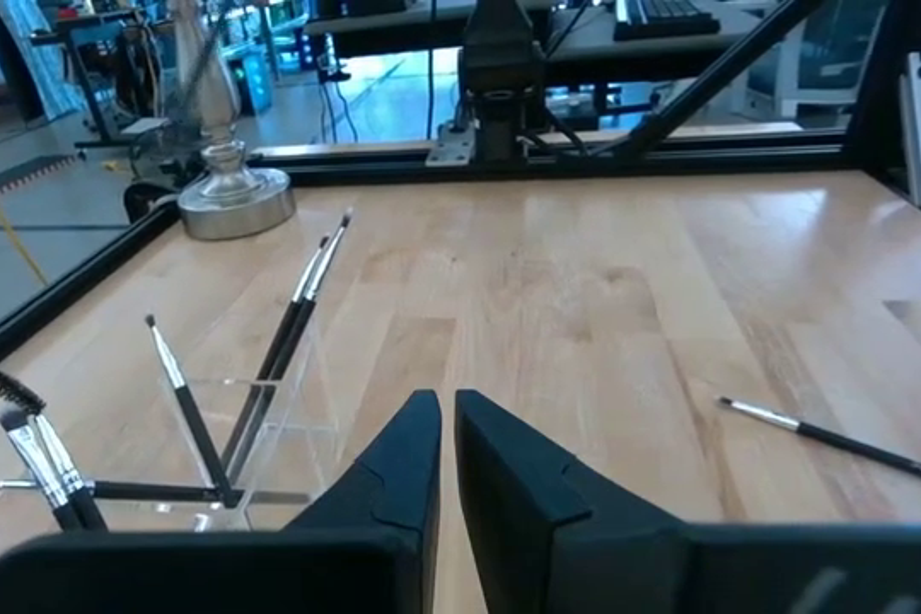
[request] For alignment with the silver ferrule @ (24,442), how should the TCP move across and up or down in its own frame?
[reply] 134 mm to the left, then 50 mm down.
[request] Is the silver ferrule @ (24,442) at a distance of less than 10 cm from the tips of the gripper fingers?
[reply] No.
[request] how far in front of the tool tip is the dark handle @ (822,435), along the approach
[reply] 156 mm.
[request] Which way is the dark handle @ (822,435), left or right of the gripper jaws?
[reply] Right.
